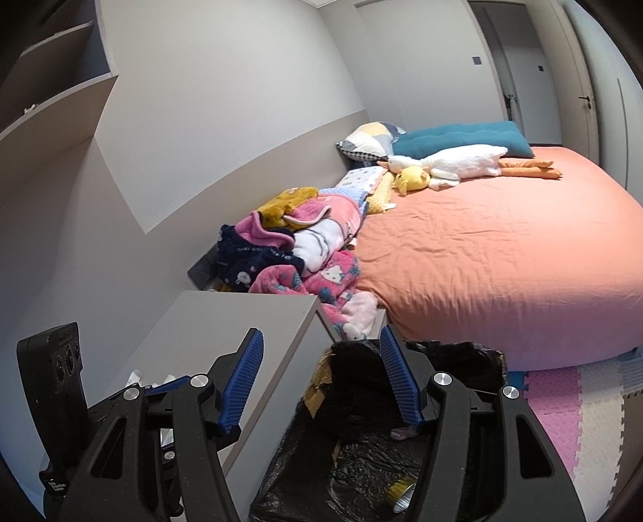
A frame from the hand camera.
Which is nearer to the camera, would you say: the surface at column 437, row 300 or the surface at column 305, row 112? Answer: The surface at column 437, row 300
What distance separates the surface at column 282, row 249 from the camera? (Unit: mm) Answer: 682 mm
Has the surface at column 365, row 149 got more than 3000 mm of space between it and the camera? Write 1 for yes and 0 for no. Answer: 0
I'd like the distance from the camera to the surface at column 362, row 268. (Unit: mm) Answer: 893 mm
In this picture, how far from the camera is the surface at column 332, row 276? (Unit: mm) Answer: 765 mm
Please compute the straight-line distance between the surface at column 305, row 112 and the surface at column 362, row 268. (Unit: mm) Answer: 1083 mm
